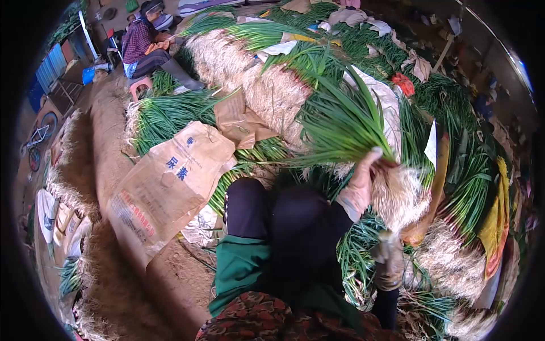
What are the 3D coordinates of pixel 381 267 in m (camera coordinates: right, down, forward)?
(0.234, 0.219, 0.301)

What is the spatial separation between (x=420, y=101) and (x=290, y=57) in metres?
1.771

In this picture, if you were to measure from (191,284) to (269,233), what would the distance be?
0.533 metres

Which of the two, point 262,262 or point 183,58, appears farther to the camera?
point 183,58

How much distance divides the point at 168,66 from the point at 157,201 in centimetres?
99.5

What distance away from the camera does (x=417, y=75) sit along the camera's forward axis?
51.79 inches

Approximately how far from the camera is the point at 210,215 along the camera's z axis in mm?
826

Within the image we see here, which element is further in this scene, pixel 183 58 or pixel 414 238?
pixel 183 58

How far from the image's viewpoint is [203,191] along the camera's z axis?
0.838m

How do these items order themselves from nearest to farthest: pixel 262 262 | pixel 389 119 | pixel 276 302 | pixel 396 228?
pixel 276 302, pixel 396 228, pixel 262 262, pixel 389 119

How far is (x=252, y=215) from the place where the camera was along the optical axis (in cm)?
43.5

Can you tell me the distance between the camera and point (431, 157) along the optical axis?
1.745 feet

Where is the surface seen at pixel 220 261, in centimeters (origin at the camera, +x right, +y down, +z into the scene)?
(-16.1, 24.9, 41.6)

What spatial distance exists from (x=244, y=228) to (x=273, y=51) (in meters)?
0.804

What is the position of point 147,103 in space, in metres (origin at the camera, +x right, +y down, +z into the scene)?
(-0.915, -0.473, 0.894)

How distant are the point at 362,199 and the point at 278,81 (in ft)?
1.954

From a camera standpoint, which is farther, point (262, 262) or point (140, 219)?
point (140, 219)

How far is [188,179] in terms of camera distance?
2.899 feet

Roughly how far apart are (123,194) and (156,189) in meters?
0.239

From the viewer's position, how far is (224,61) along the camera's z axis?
2.902ft

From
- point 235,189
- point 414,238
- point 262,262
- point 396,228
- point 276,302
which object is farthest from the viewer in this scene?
point 414,238

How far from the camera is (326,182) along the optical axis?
696 millimetres

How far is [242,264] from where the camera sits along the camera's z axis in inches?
15.18
